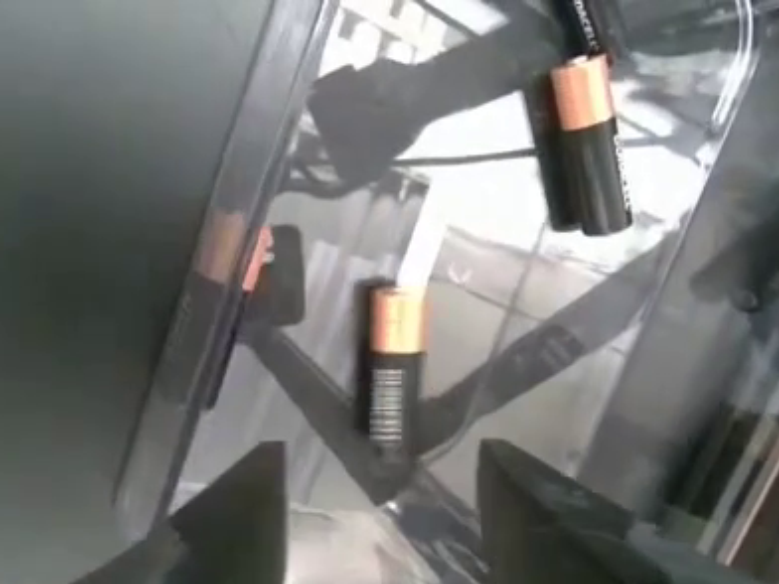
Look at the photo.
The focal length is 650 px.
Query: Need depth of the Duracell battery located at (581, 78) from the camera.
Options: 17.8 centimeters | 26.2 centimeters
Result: 17.8 centimeters
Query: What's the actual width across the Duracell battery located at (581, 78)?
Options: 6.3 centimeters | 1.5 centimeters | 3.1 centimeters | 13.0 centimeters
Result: 1.5 centimeters
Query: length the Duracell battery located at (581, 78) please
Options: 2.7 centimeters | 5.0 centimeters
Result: 5.0 centimeters
